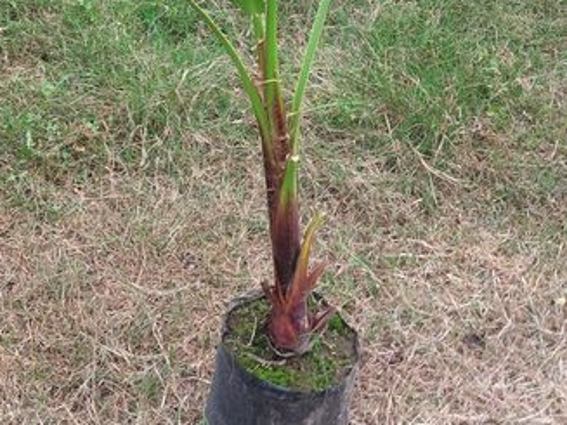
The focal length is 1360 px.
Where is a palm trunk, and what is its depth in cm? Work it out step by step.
Location: (285, 235)
Edge pixels: (260, 51), (295, 353)
Span in the image = sqrt((295 - 260)^2 + (353 - 51)^2) = 304 px
Actual span: about 40.1 cm
Depth = focal length * actual span / span in the image = 1360 * 40.1 / 304 = 179.4 cm
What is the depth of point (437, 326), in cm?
220.3
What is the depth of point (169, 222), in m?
2.42
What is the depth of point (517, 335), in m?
2.18
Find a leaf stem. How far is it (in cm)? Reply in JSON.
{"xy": [321, 18], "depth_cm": 173.5}
